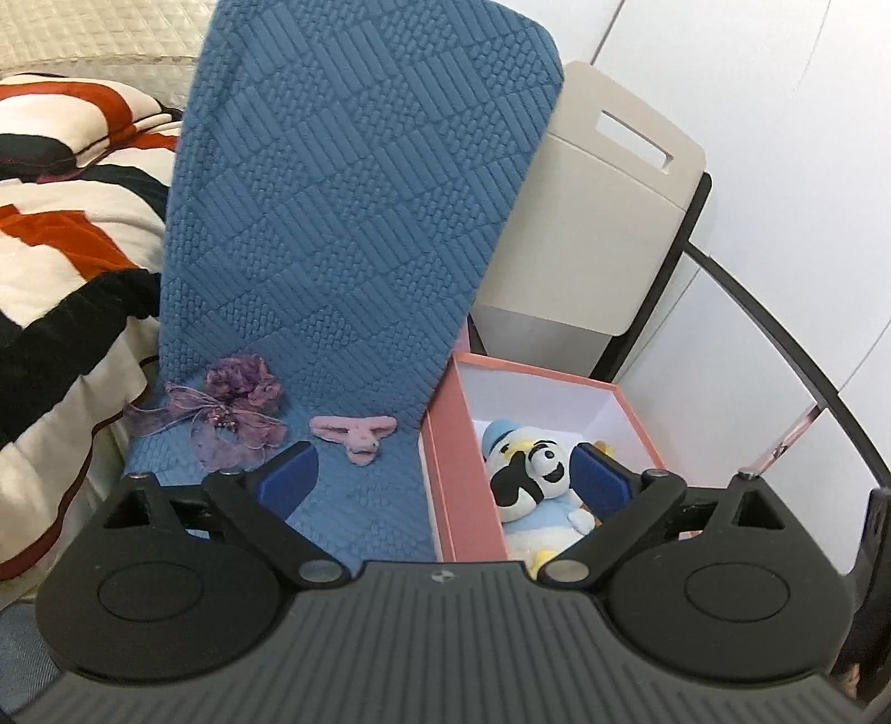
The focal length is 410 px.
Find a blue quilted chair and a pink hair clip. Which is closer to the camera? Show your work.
Blue quilted chair: at (346, 212), depth ~ 41.4 cm
Pink hair clip: at (357, 432), depth ~ 52.8 cm
Depths: 41.4 < 52.8
Closer to the camera: blue quilted chair
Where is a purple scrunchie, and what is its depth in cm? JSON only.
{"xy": [223, 412], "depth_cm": 46.3}
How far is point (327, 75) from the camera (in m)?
0.327
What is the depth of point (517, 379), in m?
0.620
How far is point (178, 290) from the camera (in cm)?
40.6
